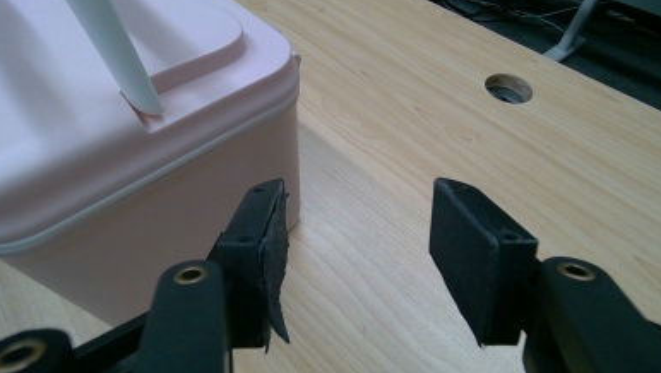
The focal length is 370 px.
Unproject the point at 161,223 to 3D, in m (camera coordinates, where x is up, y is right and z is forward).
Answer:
(-0.018, -0.081, 0.177)

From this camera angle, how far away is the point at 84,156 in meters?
0.134

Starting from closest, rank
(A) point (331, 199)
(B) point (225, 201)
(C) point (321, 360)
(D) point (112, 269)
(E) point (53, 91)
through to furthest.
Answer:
(E) point (53, 91), (D) point (112, 269), (B) point (225, 201), (C) point (321, 360), (A) point (331, 199)

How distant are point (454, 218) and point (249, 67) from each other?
0.405ft

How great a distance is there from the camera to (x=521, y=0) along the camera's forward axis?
1.767 metres

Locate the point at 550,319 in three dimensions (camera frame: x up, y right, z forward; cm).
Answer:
(-2.2, 3.7, 6.3)

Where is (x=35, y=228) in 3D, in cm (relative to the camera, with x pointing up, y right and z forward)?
(-1.5, -10.7, 13.3)

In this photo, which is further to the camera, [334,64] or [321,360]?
[334,64]

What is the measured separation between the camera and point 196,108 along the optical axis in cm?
15.4

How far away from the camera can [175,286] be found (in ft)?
0.209

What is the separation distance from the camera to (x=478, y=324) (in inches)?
3.11

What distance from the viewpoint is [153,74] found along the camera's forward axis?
5.91 inches

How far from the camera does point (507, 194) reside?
310mm

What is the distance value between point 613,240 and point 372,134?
0.689ft

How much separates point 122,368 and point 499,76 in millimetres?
440

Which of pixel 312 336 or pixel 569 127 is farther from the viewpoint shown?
pixel 569 127

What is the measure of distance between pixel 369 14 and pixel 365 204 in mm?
296

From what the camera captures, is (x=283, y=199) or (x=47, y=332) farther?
(x=283, y=199)

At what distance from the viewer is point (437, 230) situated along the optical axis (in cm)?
10.2

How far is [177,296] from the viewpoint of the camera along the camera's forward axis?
0.061 meters

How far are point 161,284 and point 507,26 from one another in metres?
1.956

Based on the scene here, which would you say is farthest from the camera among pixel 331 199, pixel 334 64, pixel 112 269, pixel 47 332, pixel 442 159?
pixel 334 64

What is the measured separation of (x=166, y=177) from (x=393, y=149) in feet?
0.722
